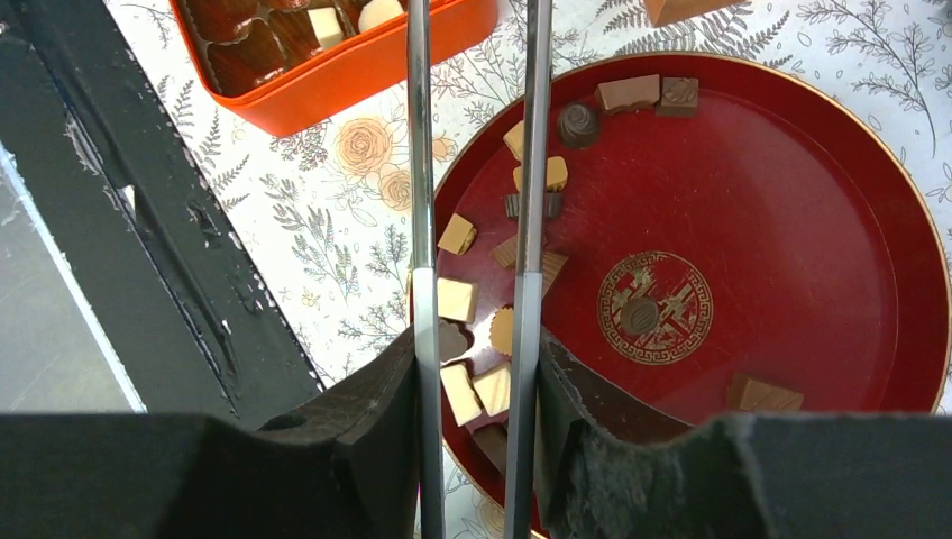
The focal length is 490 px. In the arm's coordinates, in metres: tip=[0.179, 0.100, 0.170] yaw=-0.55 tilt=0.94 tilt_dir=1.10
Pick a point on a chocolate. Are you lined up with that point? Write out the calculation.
Chocolate: at (576, 126)
Going straight down, the gripper lands at: (508, 321)
Offset right in the image ≈ 0.042 m
Offset up in the image ≈ 0.116 m
Image right, in the arm's axes = (cos(yaw), sin(yaw)) = (cos(-0.55), sin(-0.55)) = (0.853, -0.523)
Image up, in the arm's axes = (-sin(yaw), cos(yaw)) = (0.523, 0.853)
Move = offset right · image right + offset up · image up = 0.042 · (0.853, -0.523) + 0.116 · (0.523, 0.853) = (0.096, 0.077) m
Target = tip + move = (0.179, 0.100) + (0.096, 0.077) = (0.275, 0.177) m
Length of the move = √(0.096² + 0.077²) = 0.123 m
Lined up (within 0.02 m)? 0.123 ≥ 0.02, so no
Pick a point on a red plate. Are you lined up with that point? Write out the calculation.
Red plate: at (748, 202)
Going straight down, the gripper lands at: (508, 321)
Offset right in the image ≈ 0.147 m
Offset up in the image ≈ 0.070 m
Image right, in the arm's axes = (cos(yaw), sin(yaw)) = (cos(-0.55), sin(-0.55)) = (0.853, -0.523)
Image up, in the arm's axes = (-sin(yaw), cos(yaw)) = (0.523, 0.853)
Move = offset right · image right + offset up · image up = 0.147 · (0.853, -0.523) + 0.070 · (0.523, 0.853) = (0.162, -0.017) m
Target = tip + move = (0.179, 0.100) + (0.162, -0.017) = (0.341, 0.083) m
Length of the move = √(0.162² + (-0.017)²) = 0.163 m
Lined up (within 0.02 m)? 0.163 ≥ 0.02, so no
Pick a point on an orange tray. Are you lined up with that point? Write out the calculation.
Orange tray: at (355, 70)
Going straight down, the gripper lands at: (508, 321)
Offset right in the image ≈ -0.092 m
Offset up in the image ≈ 0.154 m
Image right, in the arm's axes = (cos(yaw), sin(yaw)) = (cos(-0.55), sin(-0.55)) = (0.853, -0.523)
Image up, in the arm's axes = (-sin(yaw), cos(yaw)) = (0.523, 0.853)
Move = offset right · image right + offset up · image up = -0.092 · (0.853, -0.523) + 0.154 · (0.523, 0.853) = (0.002, 0.179) m
Target = tip + move = (0.179, 0.100) + (0.002, 0.179) = (0.181, 0.279) m
Length of the move = √(0.002² + 0.179²) = 0.179 m
Lined up (within 0.02 m)? 0.179 ≥ 0.02, so no
